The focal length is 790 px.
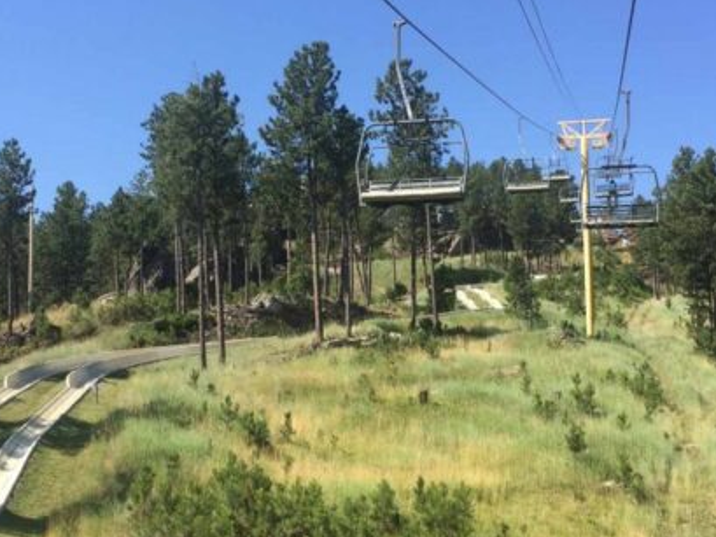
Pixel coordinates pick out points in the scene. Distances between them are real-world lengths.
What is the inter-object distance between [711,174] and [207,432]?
49833 mm

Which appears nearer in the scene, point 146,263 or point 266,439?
point 266,439

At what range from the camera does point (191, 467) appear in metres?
20.8

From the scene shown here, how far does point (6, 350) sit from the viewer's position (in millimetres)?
48661

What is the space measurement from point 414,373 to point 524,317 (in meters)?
22.0

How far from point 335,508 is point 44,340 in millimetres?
41679

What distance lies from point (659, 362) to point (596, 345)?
3.68 m

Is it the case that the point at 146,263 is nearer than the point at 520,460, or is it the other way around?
the point at 520,460

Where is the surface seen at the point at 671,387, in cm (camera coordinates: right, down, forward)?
(1433, 547, 3582)

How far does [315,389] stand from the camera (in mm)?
32845

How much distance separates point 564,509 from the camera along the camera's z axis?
1781cm

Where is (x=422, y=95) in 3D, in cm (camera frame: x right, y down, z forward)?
(413, -1093, 5112)

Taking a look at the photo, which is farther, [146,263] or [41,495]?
[146,263]

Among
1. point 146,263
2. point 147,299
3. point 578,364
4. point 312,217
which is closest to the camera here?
point 578,364

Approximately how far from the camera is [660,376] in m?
38.6

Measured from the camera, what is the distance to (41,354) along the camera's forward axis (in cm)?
4788

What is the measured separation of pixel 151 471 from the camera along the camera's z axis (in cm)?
1819

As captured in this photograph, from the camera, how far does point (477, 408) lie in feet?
93.7

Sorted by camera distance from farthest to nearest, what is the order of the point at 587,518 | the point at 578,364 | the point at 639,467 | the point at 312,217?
the point at 312,217
the point at 578,364
the point at 639,467
the point at 587,518

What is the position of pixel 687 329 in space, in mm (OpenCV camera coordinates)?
(24664, 4639, 58972)

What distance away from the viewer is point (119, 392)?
1234 inches

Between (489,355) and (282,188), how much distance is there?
1596 cm

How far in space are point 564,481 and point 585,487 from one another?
0.57 m
